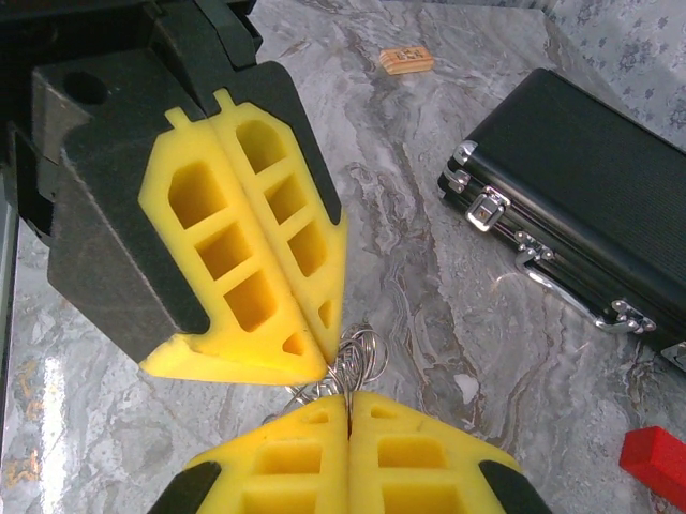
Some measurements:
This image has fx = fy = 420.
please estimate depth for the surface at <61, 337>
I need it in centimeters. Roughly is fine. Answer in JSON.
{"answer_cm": 27}

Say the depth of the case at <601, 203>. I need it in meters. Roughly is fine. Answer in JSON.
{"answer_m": 0.34}

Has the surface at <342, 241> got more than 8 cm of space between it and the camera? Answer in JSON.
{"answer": true}

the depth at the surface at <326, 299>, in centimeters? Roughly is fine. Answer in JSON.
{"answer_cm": 10}

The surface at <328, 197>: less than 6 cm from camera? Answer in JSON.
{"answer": false}

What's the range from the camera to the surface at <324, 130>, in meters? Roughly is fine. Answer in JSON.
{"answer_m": 0.42}

